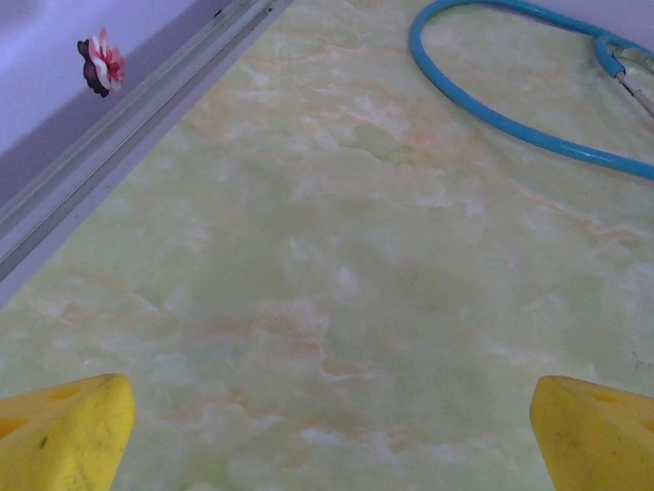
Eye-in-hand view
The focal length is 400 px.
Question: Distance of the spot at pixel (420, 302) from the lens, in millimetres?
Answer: about 189 millimetres

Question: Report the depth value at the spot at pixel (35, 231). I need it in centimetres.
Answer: about 20.2 centimetres

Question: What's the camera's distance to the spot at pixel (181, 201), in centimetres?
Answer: about 21.0 centimetres

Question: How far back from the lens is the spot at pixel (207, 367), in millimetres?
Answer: about 164 millimetres

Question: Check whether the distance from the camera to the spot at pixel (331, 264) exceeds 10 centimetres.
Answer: yes

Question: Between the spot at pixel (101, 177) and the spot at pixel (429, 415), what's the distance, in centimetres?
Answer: about 20.6 centimetres

